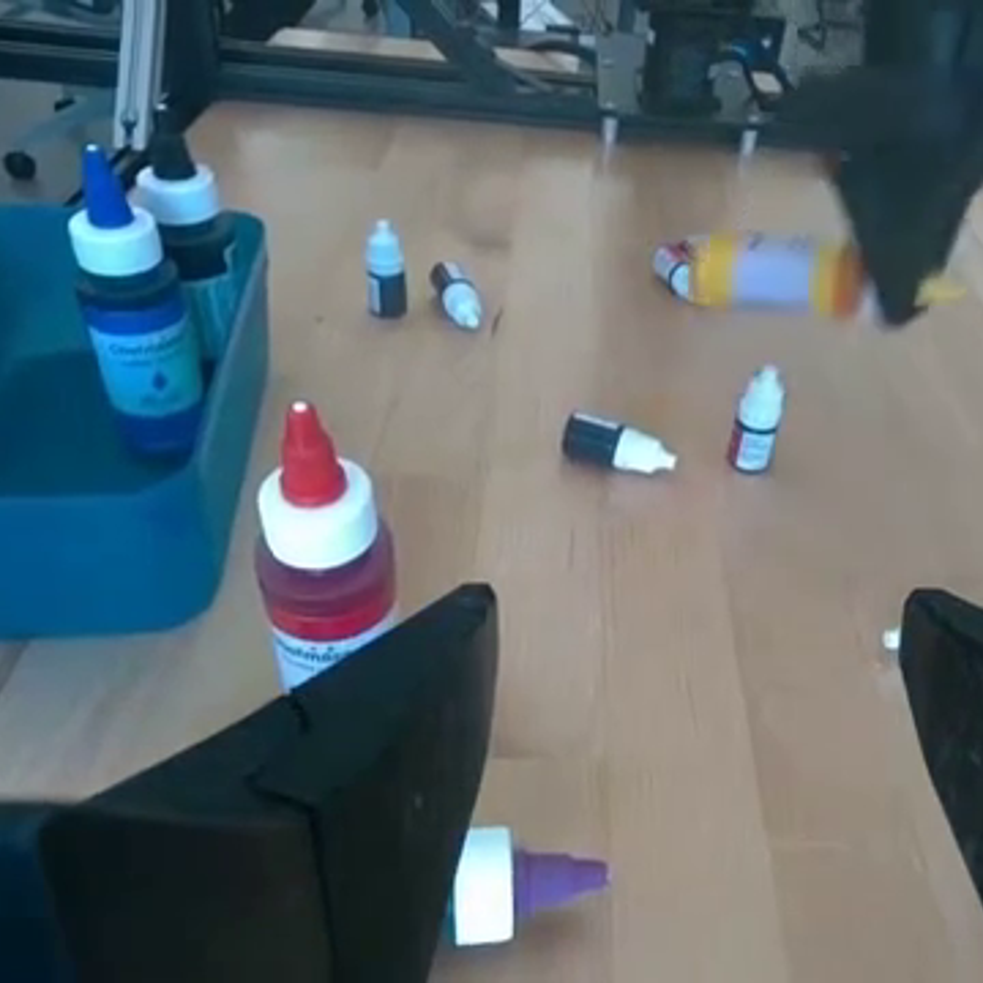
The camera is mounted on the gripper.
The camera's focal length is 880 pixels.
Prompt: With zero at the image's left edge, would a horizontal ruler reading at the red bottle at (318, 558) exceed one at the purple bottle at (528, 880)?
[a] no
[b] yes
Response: a

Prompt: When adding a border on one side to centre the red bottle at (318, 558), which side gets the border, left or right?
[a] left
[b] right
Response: a

